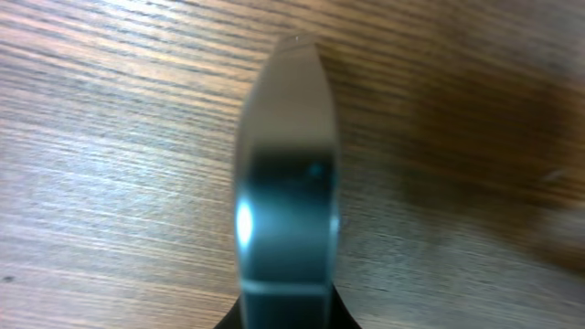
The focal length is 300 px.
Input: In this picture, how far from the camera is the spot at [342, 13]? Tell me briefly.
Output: The spot at [342, 13] lies at roughly 8.3 cm from the camera.
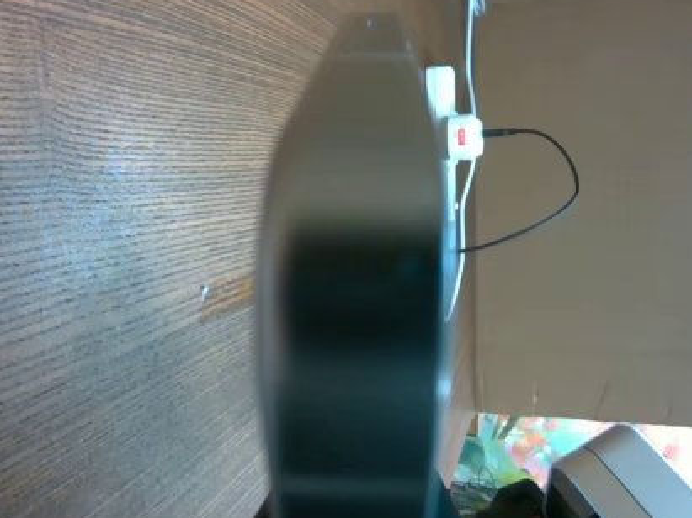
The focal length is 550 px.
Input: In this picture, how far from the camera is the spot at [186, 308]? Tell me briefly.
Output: The spot at [186, 308] lies at roughly 21.5 cm from the camera.
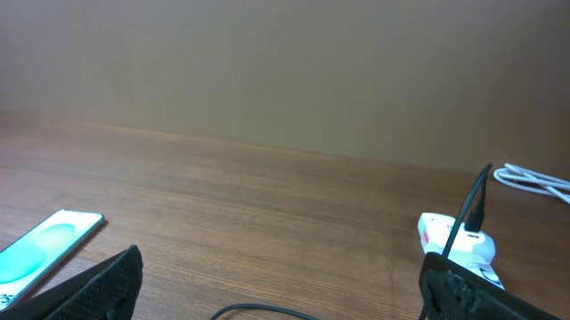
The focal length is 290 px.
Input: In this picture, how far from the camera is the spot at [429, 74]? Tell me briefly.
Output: The spot at [429, 74] lies at roughly 52.4 cm from the camera.
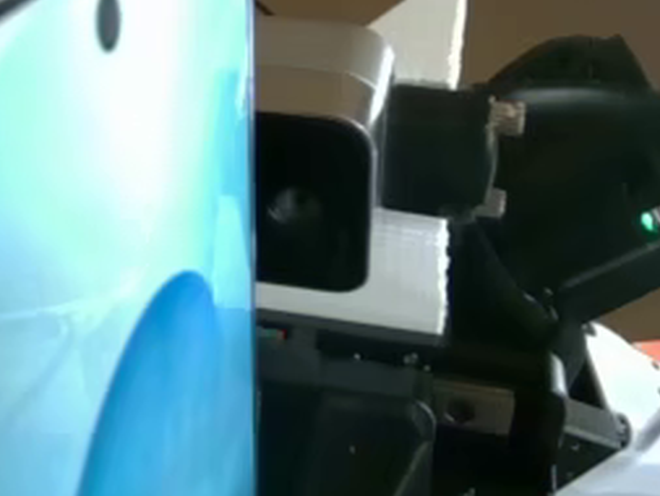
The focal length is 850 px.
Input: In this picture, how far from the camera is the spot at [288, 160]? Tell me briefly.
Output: The spot at [288, 160] lies at roughly 12.8 cm from the camera.
